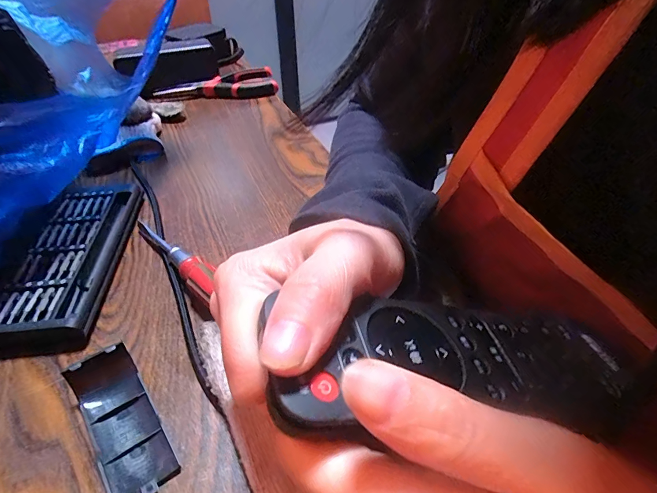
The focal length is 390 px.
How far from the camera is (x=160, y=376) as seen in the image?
8.04 inches

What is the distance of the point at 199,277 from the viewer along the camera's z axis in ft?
0.75

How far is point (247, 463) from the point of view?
0.16m

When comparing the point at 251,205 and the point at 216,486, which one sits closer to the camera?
the point at 216,486

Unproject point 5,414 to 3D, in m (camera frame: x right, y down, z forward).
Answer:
(-0.164, 0.085, 0.189)

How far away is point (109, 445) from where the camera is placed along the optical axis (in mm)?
175

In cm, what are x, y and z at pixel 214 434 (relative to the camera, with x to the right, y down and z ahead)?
(-5.5, 9.0, 18.1)

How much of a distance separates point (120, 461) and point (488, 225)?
0.684ft

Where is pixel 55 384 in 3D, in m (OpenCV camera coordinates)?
(-0.145, 0.073, 0.199)

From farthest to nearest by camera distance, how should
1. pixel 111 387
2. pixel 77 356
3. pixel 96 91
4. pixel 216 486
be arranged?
pixel 96 91, pixel 77 356, pixel 111 387, pixel 216 486

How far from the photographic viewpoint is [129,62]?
0.48 m

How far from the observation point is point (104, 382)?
0.19 meters

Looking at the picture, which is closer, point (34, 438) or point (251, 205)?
point (34, 438)

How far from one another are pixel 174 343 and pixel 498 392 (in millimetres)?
172

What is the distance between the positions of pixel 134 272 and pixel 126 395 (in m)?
0.10

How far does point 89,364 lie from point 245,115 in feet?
1.19

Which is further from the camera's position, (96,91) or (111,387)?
(96,91)

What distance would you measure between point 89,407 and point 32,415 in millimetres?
36

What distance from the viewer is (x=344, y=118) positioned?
1.024 feet

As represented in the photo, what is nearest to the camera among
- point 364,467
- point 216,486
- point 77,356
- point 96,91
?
point 364,467

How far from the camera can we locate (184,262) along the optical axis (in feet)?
0.80

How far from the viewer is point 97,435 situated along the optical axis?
178mm

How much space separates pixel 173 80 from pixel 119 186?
224mm
